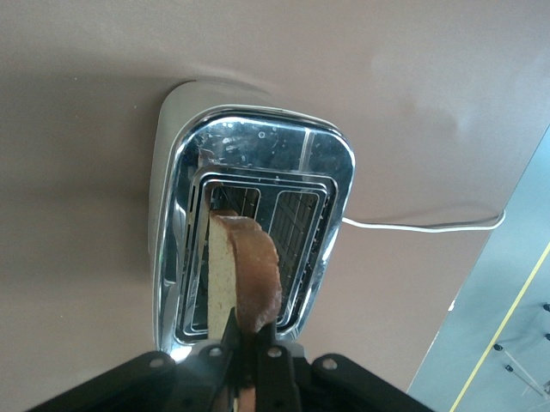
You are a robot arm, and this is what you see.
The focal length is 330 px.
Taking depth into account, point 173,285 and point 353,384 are 7.9 inches apart.
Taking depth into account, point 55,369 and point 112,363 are 2.9 inches apart.
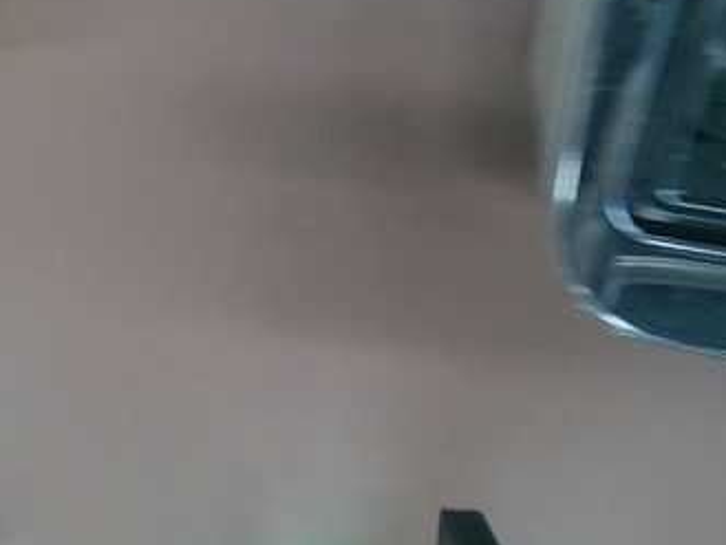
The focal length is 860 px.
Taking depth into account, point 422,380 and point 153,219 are 7.7 inches apart.
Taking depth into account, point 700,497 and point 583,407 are 3.9 inches apart.
